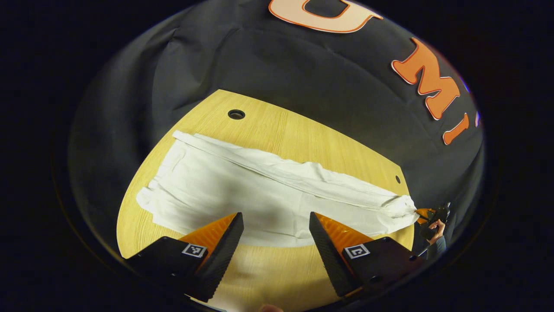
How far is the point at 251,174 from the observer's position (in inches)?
12.20

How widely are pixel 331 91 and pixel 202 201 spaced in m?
0.512

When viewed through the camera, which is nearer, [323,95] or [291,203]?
[291,203]

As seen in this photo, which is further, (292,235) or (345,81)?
(345,81)

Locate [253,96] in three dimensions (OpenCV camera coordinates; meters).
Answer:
(-0.091, -0.279, 0.501)

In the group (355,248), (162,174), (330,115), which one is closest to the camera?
(355,248)

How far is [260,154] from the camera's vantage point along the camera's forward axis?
0.354 m

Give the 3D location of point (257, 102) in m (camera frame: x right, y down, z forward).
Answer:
(-0.076, -0.253, 0.516)

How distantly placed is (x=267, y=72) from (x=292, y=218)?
0.489 m

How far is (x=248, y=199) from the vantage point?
0.877 feet

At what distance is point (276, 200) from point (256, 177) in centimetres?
7.4

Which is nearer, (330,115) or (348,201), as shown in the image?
(348,201)

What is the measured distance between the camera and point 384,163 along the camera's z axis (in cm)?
62.8

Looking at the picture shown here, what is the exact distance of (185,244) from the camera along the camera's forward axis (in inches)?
2.40

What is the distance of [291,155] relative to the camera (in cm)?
40.2

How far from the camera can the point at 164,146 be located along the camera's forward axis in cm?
26.2

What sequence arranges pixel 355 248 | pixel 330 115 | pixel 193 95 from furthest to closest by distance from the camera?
pixel 330 115, pixel 193 95, pixel 355 248

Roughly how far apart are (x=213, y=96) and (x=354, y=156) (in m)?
0.653

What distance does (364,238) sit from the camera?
2.92 inches

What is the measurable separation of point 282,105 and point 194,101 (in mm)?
348

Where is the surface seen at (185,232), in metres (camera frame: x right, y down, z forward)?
(-0.161, 0.150, 0.171)

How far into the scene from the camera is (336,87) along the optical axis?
0.373 meters

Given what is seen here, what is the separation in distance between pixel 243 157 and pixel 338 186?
28.7 centimetres
